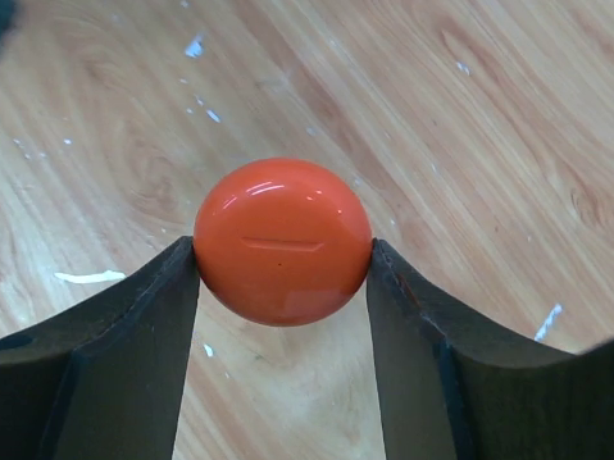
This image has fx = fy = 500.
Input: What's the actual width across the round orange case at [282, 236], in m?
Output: 0.05 m.
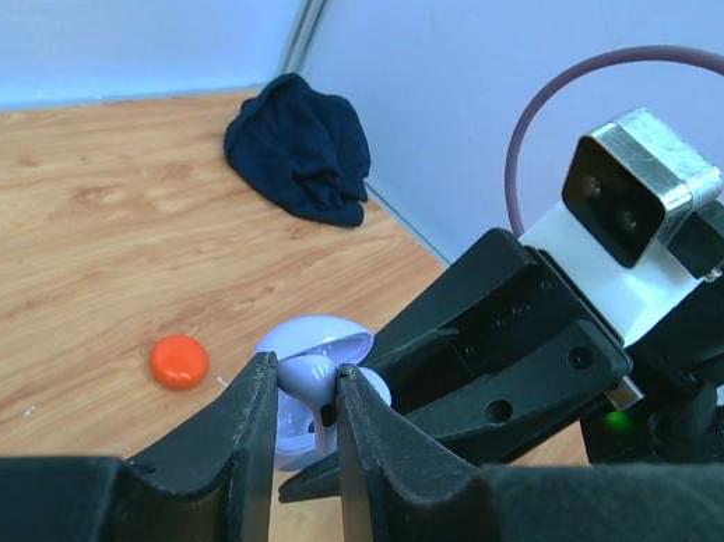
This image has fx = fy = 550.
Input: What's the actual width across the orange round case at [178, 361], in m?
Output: 0.05 m.
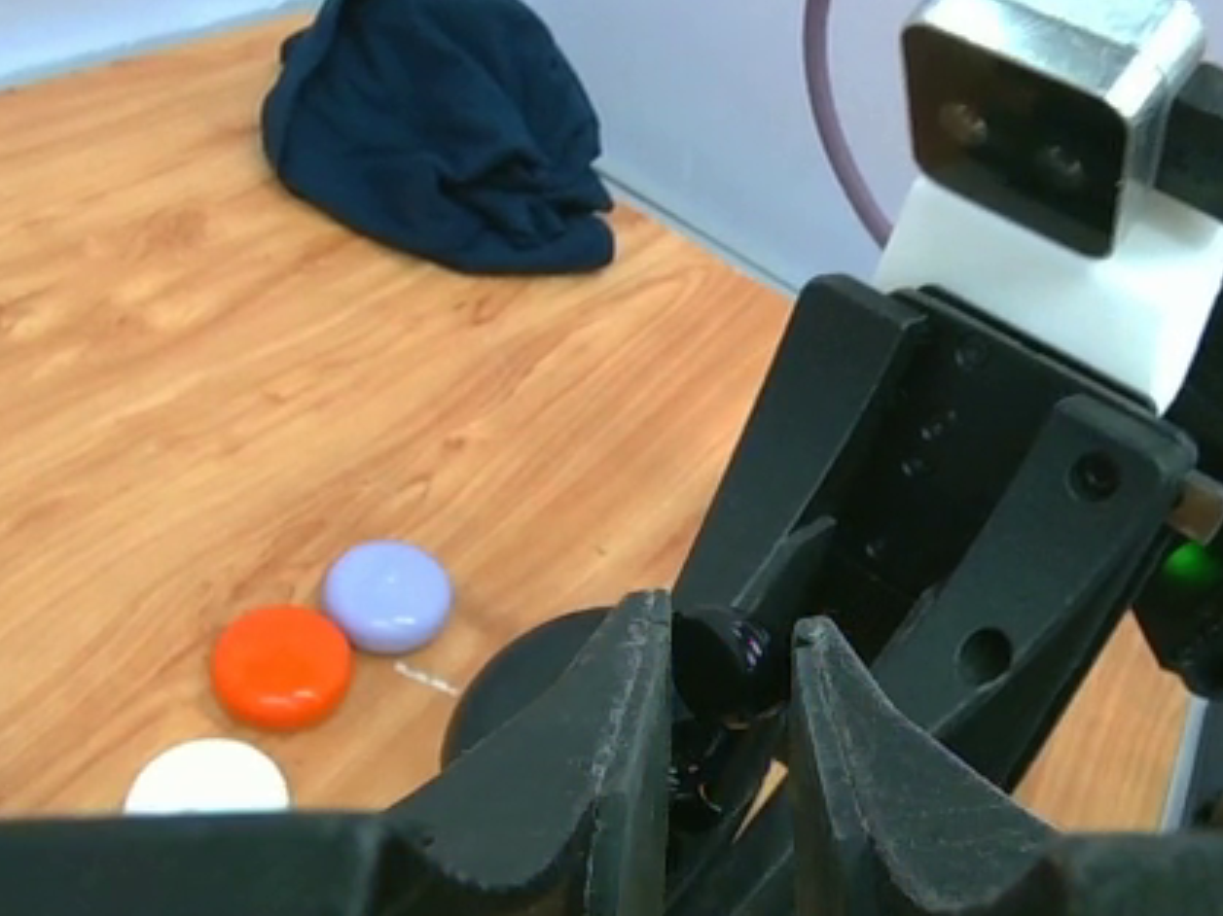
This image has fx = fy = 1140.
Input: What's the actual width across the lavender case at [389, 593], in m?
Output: 0.05 m.
